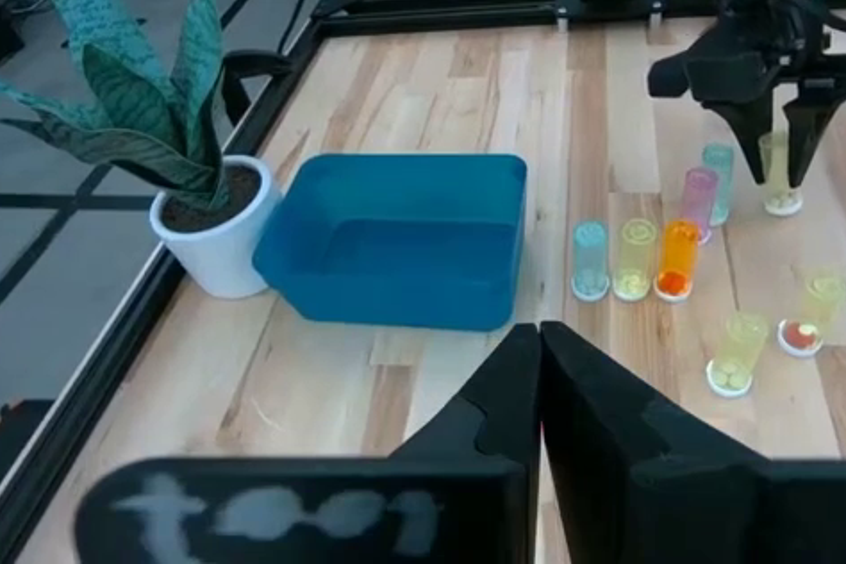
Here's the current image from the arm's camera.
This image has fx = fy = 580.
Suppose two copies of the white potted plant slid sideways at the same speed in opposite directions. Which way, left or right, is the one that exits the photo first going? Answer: left
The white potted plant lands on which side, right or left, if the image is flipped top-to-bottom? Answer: left
